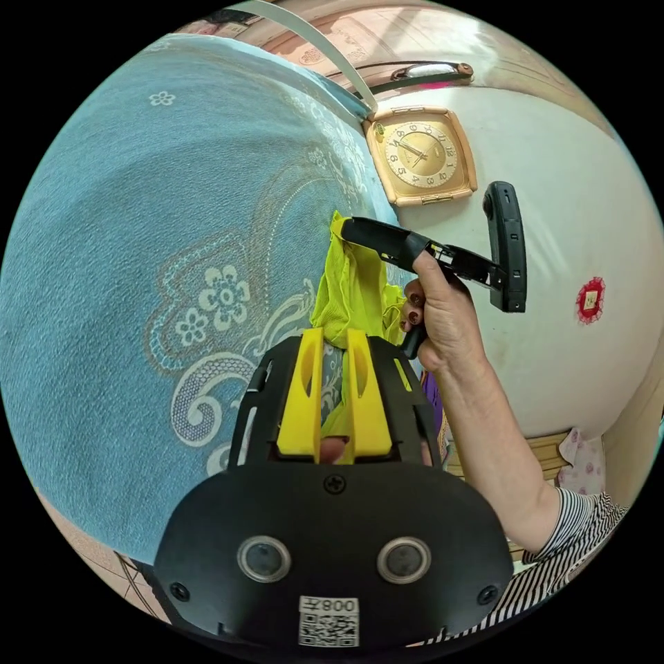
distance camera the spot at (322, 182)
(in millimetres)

264 mm

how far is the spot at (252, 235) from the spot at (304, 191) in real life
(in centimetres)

13.3 cm

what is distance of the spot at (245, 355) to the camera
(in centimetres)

14.9 cm

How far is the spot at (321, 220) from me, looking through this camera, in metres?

0.256 m

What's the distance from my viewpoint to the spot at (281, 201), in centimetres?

18.5 cm

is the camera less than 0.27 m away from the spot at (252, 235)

Yep

